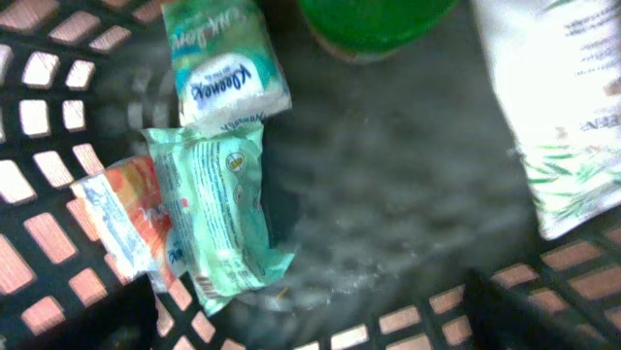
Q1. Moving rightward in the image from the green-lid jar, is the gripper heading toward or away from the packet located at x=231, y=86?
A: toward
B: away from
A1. B: away from

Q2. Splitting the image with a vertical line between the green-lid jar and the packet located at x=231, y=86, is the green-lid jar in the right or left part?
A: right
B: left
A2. A: right

